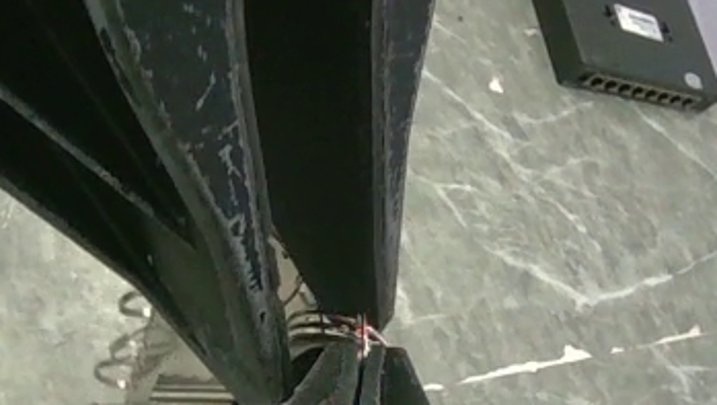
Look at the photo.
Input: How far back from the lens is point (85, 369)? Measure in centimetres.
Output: 35.0
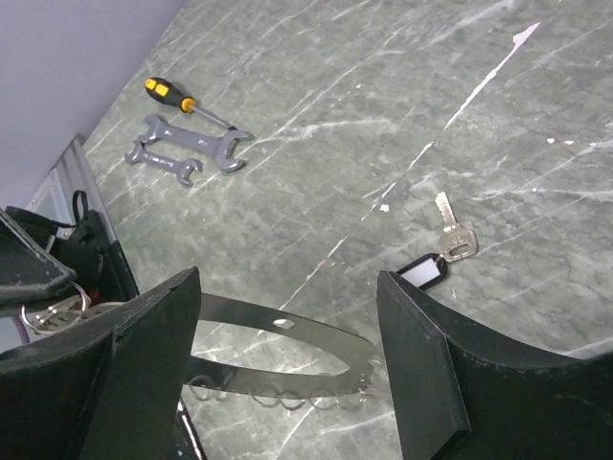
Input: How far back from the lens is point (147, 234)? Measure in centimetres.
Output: 49.7
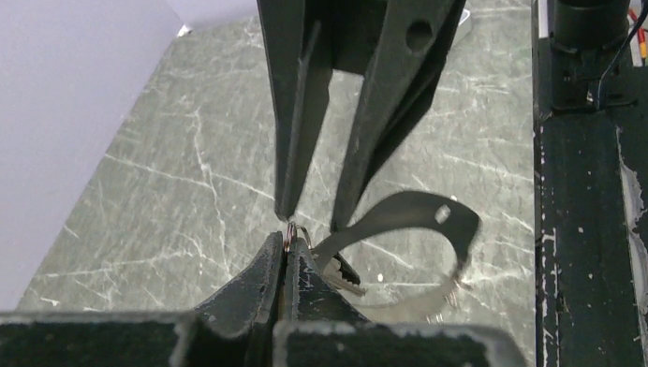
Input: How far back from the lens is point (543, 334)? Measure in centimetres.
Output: 31.7
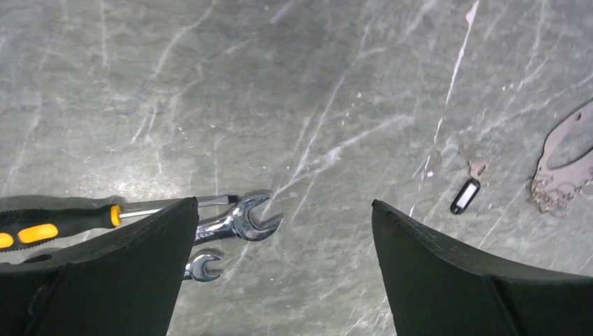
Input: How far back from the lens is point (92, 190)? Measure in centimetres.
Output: 24.8
